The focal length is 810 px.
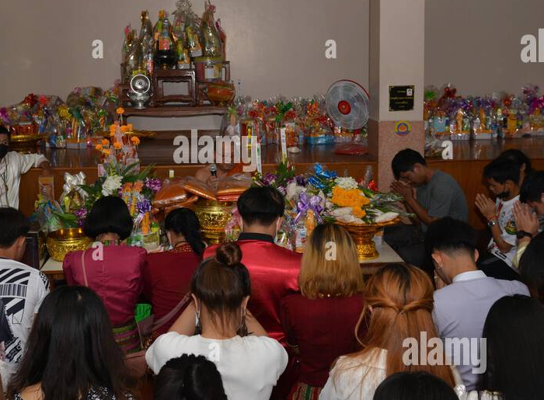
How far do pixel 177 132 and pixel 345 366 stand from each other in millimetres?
6312

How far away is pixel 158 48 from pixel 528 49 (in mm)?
4602

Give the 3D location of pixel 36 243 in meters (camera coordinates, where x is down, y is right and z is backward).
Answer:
(0.30, -1.61, -5.46)

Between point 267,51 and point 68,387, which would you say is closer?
point 68,387

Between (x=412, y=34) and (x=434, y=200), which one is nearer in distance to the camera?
(x=434, y=200)

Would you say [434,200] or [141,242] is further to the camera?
[434,200]

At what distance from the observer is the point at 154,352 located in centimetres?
302

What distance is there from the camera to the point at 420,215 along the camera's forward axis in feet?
20.8

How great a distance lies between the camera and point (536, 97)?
393 inches

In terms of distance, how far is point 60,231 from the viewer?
4.98 metres

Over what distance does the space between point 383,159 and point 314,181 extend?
268cm

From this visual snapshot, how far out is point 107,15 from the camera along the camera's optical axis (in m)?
9.65

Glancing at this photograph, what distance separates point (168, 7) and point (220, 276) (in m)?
7.25

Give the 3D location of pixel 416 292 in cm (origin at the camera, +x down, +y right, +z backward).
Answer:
(33, 52, -297)

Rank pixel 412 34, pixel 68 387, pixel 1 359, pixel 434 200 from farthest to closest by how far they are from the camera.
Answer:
pixel 412 34
pixel 434 200
pixel 1 359
pixel 68 387

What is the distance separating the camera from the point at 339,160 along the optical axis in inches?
311

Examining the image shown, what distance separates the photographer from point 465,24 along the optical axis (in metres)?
10.2

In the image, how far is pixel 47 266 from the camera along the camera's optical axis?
15.8 feet

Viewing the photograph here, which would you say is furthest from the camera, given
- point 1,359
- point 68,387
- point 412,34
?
point 412,34

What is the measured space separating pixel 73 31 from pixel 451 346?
751 centimetres

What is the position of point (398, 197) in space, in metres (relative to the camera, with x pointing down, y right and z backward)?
(-0.02, 0.82, -5.36)

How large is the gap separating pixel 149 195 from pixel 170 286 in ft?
4.37

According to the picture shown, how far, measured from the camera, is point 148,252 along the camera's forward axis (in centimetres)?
470
